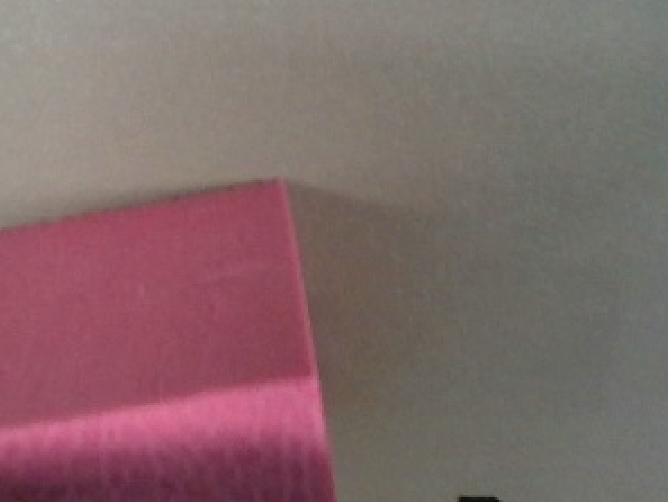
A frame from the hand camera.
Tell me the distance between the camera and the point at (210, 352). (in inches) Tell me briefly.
It's about 4.7 inches away.
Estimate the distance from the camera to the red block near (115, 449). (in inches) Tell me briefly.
The camera is 4.4 inches from the red block near (115, 449).
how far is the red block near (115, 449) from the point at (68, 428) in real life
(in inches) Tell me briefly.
Around 0.3 inches.
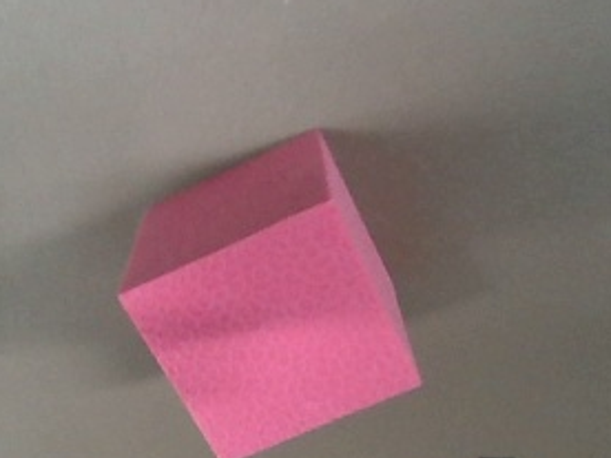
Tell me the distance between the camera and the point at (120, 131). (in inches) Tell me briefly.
It's about 10.2 inches away.
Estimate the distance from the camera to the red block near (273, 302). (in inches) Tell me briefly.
The camera is 8.7 inches from the red block near (273, 302).
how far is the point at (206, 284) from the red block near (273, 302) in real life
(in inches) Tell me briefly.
Around 0.7 inches.
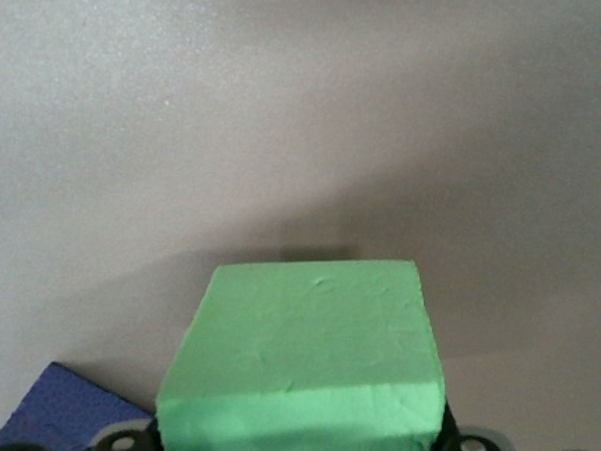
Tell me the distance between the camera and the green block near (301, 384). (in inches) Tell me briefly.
It's about 4.5 inches away.
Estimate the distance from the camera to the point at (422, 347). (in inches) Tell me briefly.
The camera is 4.8 inches from the point at (422, 347).
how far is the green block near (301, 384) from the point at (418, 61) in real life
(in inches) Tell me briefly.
Around 4.2 inches.
